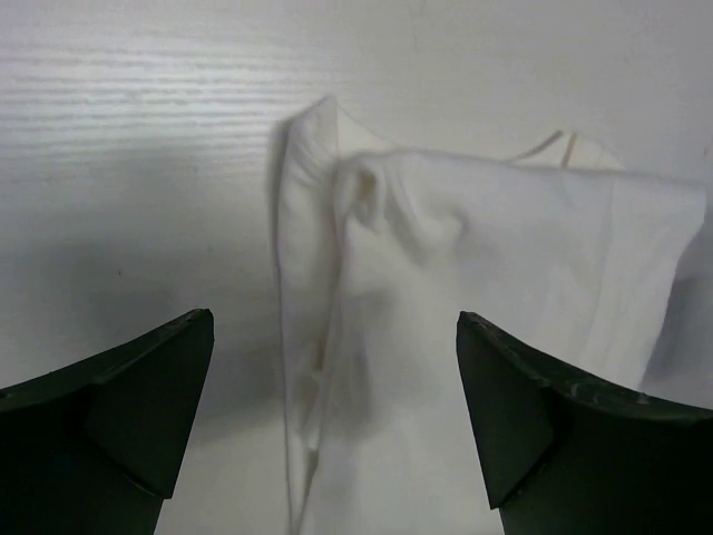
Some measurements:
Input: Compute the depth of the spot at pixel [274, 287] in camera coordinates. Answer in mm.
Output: Approximately 205 millimetres.
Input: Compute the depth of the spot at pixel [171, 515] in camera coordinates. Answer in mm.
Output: Approximately 213 millimetres.
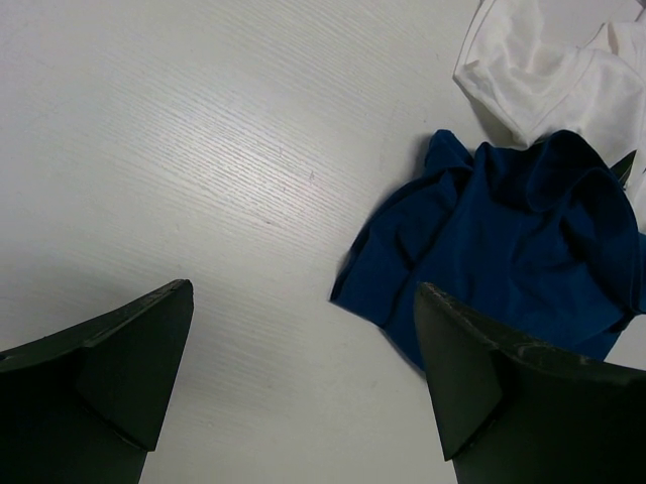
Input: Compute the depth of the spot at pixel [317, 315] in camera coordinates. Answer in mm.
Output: Approximately 329 millimetres.
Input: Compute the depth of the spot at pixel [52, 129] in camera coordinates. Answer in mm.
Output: Approximately 259 millimetres.
